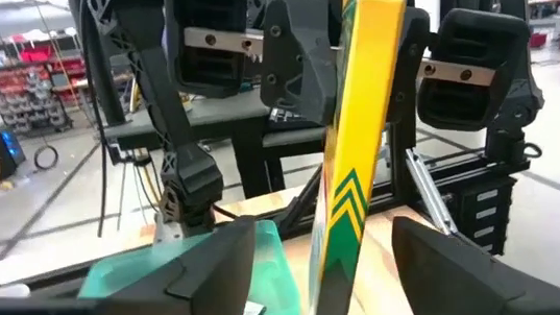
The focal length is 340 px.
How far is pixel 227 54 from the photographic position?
199 millimetres

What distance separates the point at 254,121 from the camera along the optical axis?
849 millimetres

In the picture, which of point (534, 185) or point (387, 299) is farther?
point (534, 185)

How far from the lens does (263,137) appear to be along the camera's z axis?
880mm

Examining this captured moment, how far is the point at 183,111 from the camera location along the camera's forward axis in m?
0.49

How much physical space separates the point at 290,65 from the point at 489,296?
141 mm

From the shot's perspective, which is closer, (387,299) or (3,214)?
(387,299)

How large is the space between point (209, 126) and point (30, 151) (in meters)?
4.37

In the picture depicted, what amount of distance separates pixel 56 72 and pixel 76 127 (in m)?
0.84

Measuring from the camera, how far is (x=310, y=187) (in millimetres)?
538

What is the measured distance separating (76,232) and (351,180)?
274.6 centimetres

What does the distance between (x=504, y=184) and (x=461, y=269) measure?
68.5 cm

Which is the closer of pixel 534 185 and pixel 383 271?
pixel 383 271

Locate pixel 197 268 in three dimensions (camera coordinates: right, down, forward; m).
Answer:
(-0.017, 0.023, 0.069)

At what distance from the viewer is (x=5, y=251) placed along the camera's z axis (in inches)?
88.40

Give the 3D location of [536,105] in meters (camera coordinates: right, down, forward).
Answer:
(0.457, -0.092, 0.582)

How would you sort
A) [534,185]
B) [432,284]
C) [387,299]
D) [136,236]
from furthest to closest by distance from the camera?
[534,185] → [136,236] → [387,299] → [432,284]

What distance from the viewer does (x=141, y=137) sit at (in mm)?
858

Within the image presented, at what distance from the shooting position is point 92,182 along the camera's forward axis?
10.510 feet

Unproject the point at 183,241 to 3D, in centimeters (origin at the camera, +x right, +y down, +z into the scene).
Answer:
(-14.1, 12.3, 49.5)

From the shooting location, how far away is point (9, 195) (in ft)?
10.54

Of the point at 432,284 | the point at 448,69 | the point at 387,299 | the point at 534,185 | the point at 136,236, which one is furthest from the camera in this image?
the point at 534,185

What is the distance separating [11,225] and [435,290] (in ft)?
10.75
